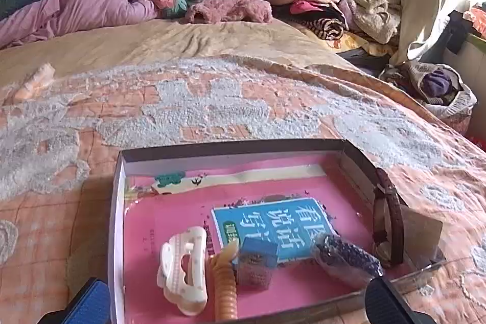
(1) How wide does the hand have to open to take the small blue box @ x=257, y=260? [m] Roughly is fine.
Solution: It's about 0.03 m across.
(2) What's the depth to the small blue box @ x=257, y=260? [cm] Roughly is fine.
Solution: I'd say 24 cm.
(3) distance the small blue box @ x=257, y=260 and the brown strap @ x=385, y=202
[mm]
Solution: About 160 mm, straight-line.
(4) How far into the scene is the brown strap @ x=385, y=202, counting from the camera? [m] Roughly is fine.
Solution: Maybe 0.31 m.
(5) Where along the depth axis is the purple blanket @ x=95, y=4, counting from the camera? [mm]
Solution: It's roughly 1110 mm from the lens.
